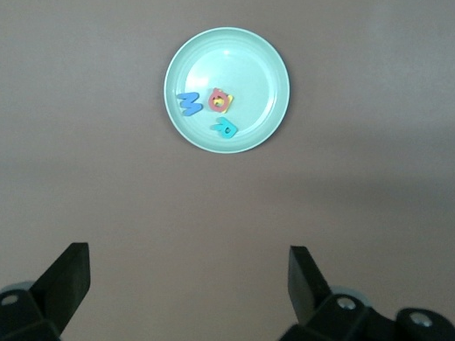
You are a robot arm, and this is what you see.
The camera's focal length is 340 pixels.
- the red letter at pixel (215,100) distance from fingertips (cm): 40.9
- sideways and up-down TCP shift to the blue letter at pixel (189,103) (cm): 2.6 left, 7.9 up
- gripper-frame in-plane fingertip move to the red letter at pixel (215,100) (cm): 1.7 right, 8.4 up
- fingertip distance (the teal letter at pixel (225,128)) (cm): 40.3
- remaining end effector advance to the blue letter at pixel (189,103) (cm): 40.4
